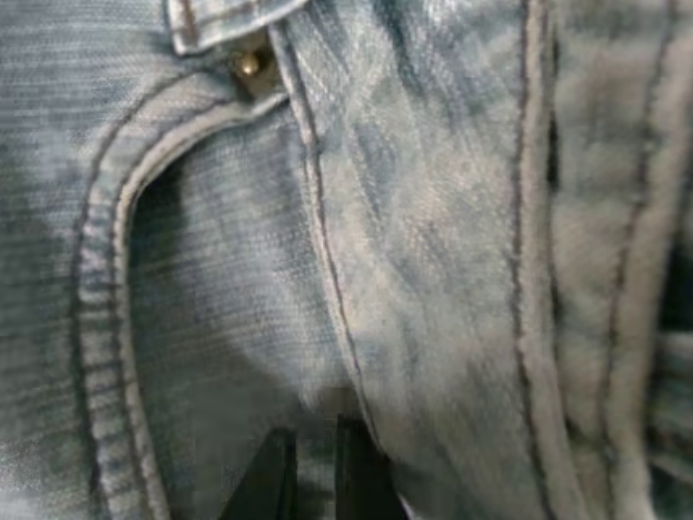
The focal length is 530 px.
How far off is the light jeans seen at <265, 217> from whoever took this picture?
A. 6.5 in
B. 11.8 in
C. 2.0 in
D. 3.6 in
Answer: D
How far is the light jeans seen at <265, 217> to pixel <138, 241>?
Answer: 0.9 in
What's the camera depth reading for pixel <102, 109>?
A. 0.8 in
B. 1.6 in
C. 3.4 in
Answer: C
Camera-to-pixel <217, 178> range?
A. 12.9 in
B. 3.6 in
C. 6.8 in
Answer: B
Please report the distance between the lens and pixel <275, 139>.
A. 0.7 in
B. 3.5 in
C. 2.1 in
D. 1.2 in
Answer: B
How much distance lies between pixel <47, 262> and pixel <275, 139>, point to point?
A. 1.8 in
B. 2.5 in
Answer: A
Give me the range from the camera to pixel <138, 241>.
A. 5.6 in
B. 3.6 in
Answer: B
